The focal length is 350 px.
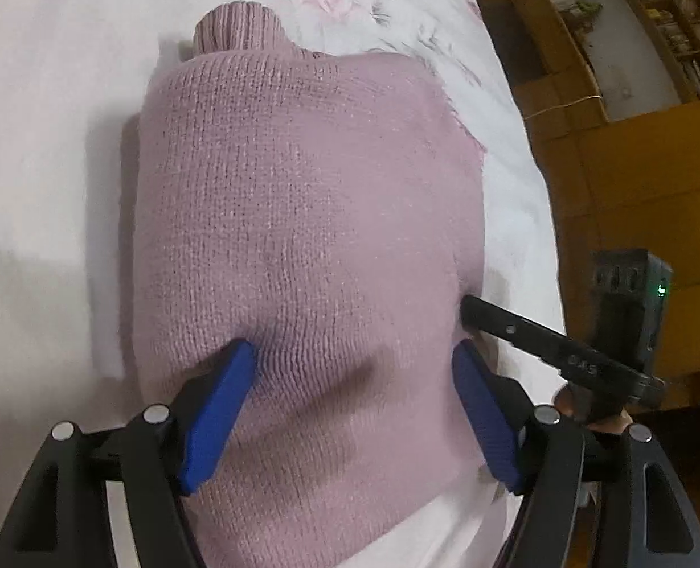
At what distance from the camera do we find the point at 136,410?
10.8cm

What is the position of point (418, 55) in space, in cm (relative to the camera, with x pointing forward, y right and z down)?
(29.4, 6.9, -22.9)

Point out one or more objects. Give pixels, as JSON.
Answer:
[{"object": "floral bedspread", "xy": [36, 113]}]

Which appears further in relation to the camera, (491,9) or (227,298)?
(491,9)

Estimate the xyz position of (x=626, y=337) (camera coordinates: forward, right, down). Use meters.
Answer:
(0.210, 0.215, 0.047)

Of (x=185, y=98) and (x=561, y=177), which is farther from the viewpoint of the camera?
(x=561, y=177)

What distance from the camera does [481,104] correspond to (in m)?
0.397

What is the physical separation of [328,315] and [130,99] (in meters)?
0.130

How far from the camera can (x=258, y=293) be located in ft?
0.380

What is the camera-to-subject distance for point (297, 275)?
0.121 metres

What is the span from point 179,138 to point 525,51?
1860mm

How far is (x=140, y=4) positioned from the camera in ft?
0.384

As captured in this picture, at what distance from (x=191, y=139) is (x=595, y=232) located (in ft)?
5.135

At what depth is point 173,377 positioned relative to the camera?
10.2 cm

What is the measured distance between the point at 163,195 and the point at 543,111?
5.600 feet

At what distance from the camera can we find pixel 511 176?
42.0 cm

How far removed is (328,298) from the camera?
0.416 feet
